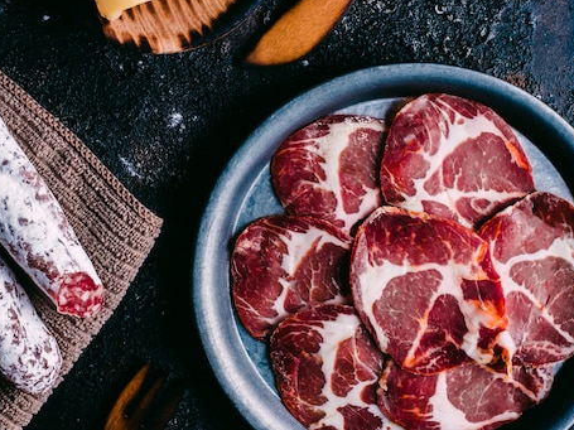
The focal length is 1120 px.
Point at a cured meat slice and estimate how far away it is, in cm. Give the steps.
Pixel: (546, 275)
Edge pixels: (536, 193), (558, 361)
Apparent size = √((558 − 536)² + (361 − 193)²) = 169 px
Real size ≈ 8.5 cm
Distance from the camera = focal length × real size ÷ apparent size = 1120 × 8.5 ÷ 169 = 56.3 cm
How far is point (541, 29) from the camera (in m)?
0.592
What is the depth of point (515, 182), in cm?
56.9
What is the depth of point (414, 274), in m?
0.562
